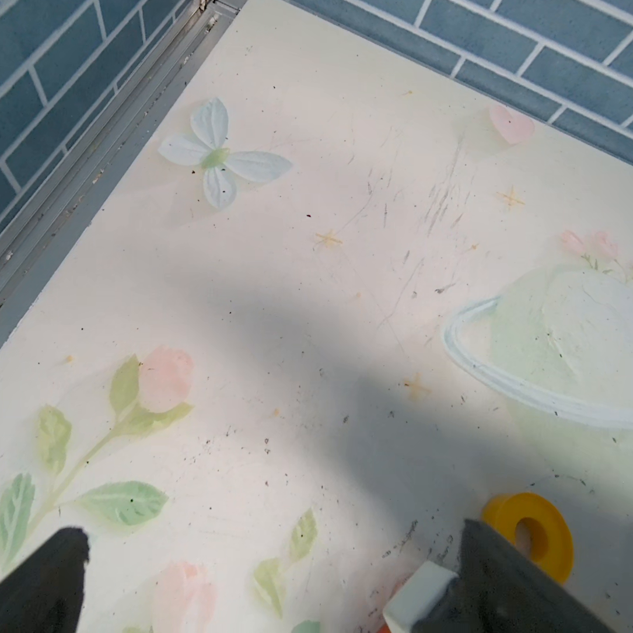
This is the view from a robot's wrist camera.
Question: Sideways distance, fingertips to the yellow sealing tape roll at pixel (525, 507)?
Answer: right 17.9 cm

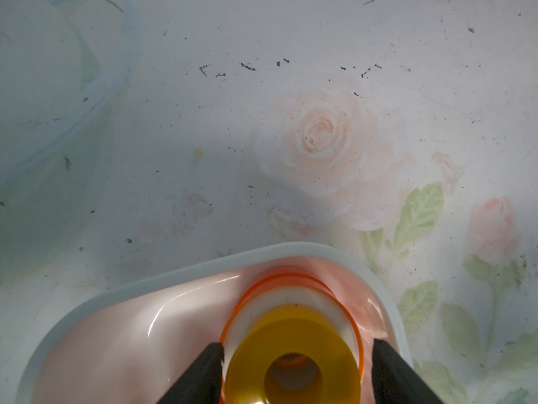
Question: Sideways distance, fingertips to the yellow sealing tape roll at pixel (291, 329)?
Answer: left 0.2 cm

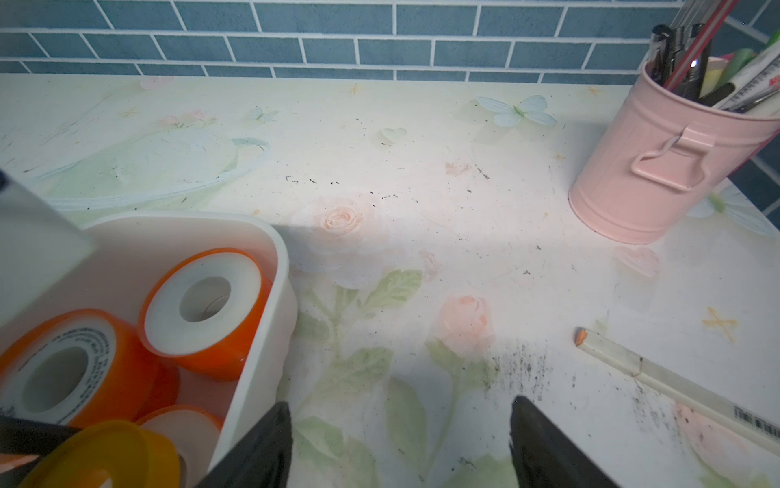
Question: Sideways distance, fingertips to the orange tape roll at pixel (183, 314)?
Answer: left 13.3 cm

